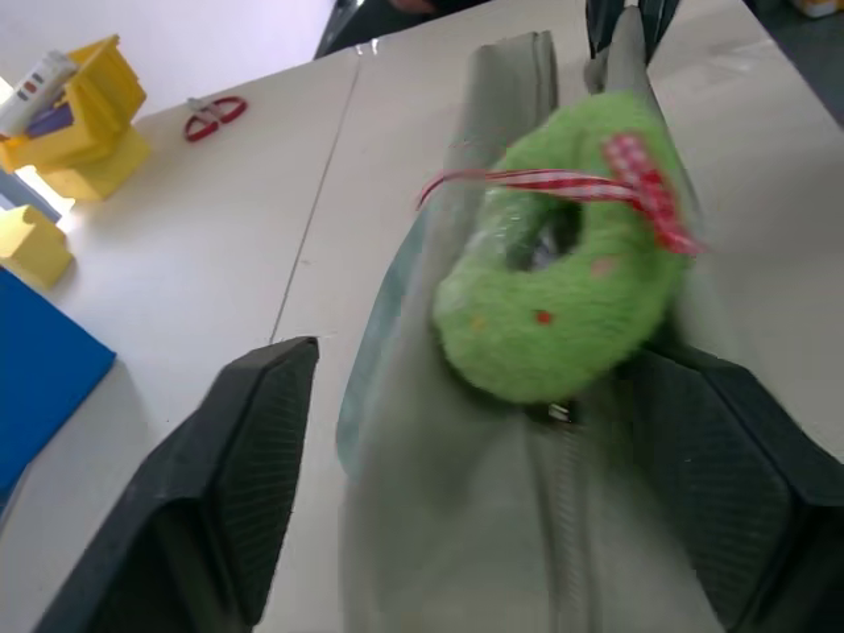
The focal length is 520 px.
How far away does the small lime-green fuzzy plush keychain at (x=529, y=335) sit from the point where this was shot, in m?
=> 0.09 m
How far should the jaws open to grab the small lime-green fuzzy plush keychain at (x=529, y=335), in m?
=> 0.04 m
